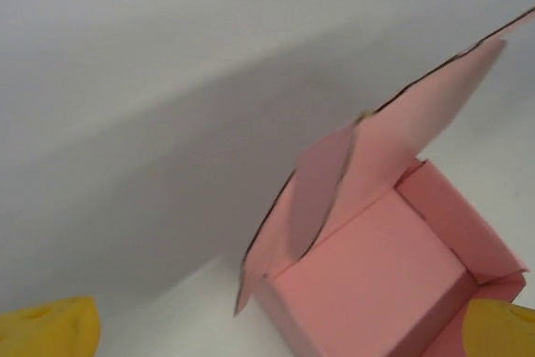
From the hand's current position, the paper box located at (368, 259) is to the right.
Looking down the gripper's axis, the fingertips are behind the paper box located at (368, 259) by 6 in.
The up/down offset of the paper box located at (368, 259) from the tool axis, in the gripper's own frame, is 4 in down.
